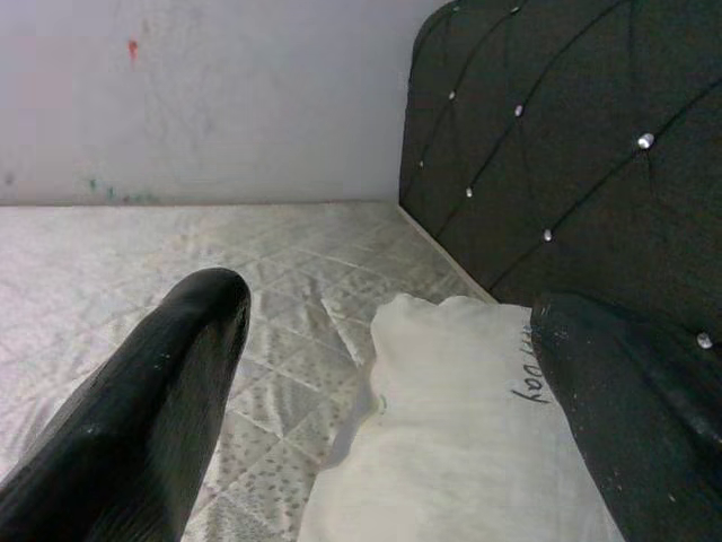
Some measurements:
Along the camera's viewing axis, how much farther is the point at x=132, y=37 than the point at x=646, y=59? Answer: 0.520 metres
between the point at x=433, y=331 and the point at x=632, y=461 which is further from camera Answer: The point at x=433, y=331
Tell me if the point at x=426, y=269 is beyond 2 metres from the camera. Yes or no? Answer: No
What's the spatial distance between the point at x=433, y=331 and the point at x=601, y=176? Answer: 0.317 metres
